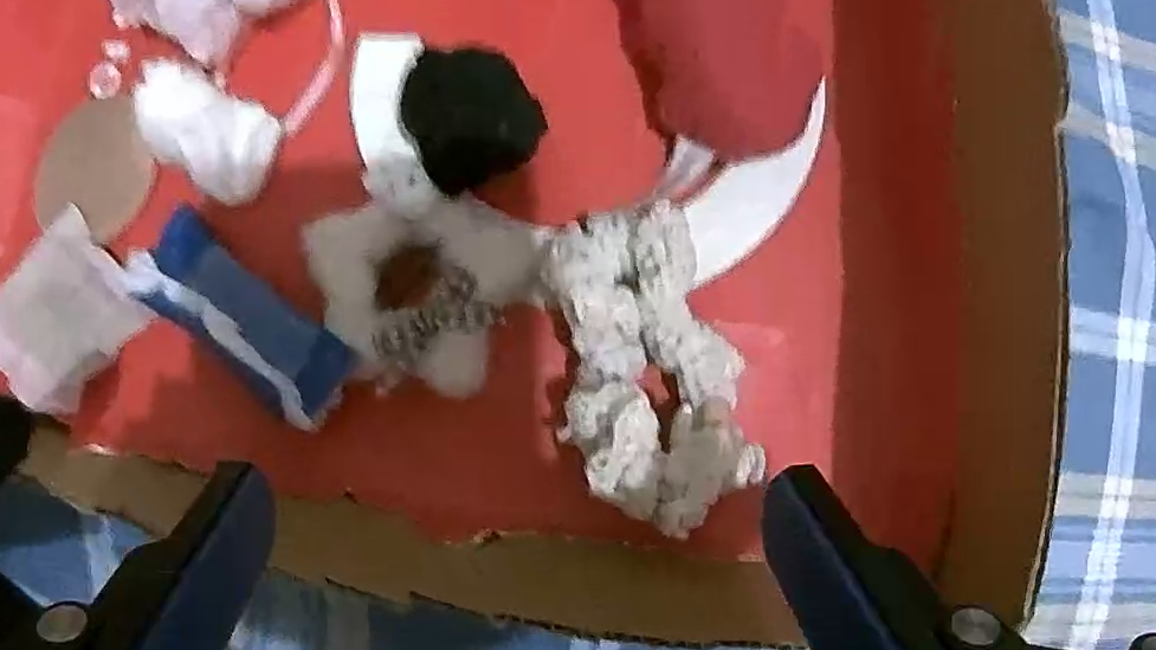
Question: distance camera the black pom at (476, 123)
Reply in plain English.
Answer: The black pom at (476, 123) lies at roughly 17.2 cm from the camera.

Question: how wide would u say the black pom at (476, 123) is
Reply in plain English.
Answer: Edge to edge, the black pom at (476, 123) spans 3.1 cm.

